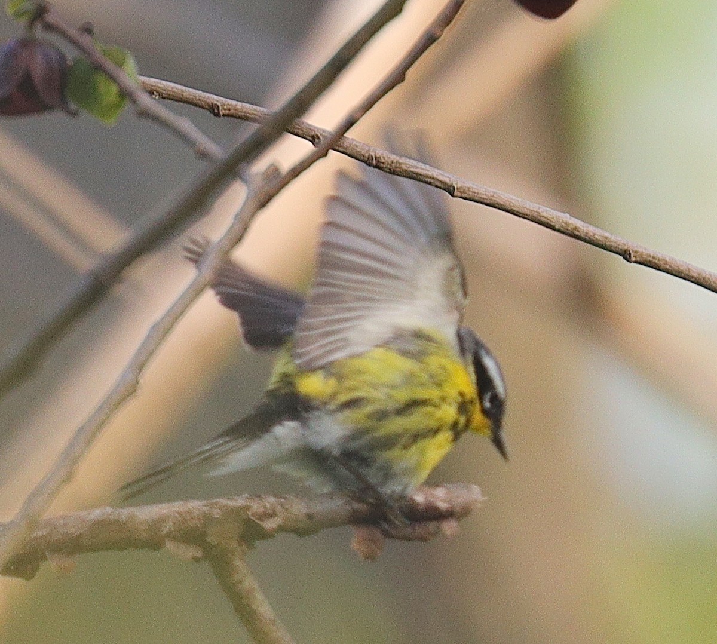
- Between the bare twig seen at <245, 591> and the small bird seen at <359, 353>, how far is it?
- approximately 5.8 cm
- The small bird is how far from the camera?
- approximately 28.5 cm
- what is distance between the spot at pixel <683, 485> and the spot at pixel <613, 45>
- approximately 13.0 cm
- From the camera, how far is the bare twig seen at <245, 591>?
- approximately 26.5 cm
- I'm wondering how far the spot at pixel <679, 57> is from the spot at pixel <566, 414>.
- approximately 11.0 cm
- Range to the spot at pixel <679, 57>?
- approximately 35.6 cm
